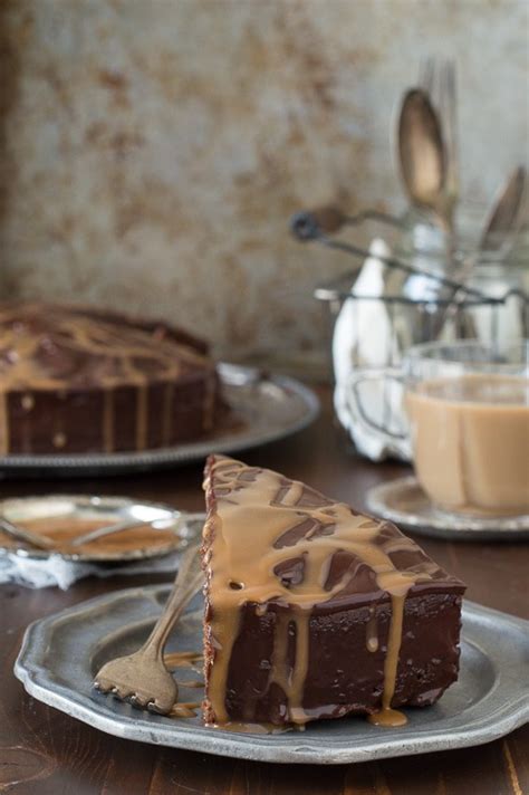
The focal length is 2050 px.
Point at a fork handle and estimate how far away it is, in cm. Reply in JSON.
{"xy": [175, 601], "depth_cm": 81.5}
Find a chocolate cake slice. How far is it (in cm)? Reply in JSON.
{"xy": [316, 607], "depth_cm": 72.4}
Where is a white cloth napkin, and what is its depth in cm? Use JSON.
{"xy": [368, 352], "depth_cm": 118.7}
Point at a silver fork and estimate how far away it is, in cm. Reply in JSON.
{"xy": [147, 661], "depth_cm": 76.2}
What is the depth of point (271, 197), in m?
1.556
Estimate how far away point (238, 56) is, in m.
1.536
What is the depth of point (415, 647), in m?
0.743
